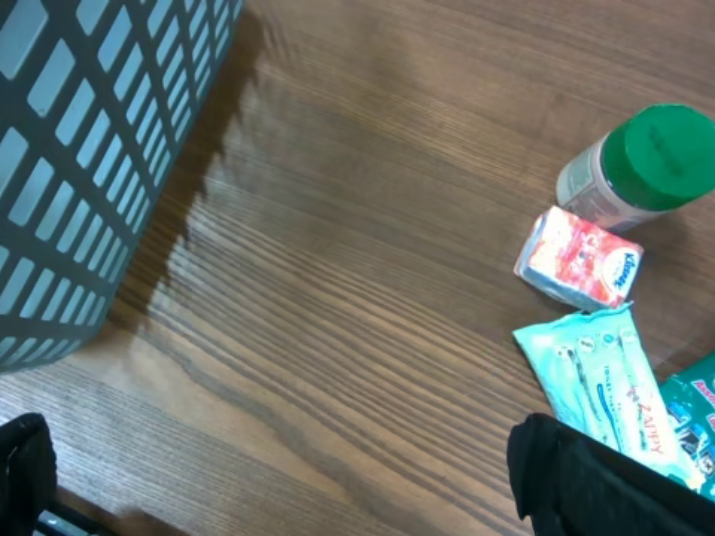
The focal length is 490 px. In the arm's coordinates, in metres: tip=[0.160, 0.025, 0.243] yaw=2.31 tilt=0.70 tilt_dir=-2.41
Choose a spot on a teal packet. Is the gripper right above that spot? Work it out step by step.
Teal packet: pixel (583, 350)
Where the gripper would land: (284, 404)
Gap right in the image ~ 0.204 m
Gap up in the image ~ 0.038 m
Image right, in the arm's axes = (cos(yaw), sin(yaw)) = (cos(2.31), sin(2.31)) = (-0.674, 0.739)
Image up, in the arm's axes = (-sin(yaw), cos(yaw)) = (-0.739, -0.674)
Move = gap right * image right + gap up * image up = 0.204 * (-0.674, 0.739) + 0.038 * (-0.739, -0.674) = (-0.166, 0.125) m
Target = tip + move = (0.160, 0.025) + (-0.166, 0.125) = (-0.006, 0.150) m
Distance to move = sqrt((-0.166)**2 + 0.125**2) = 0.208 m
Lined up (within 0.02 m)? 0.208 >= 0.02, so no
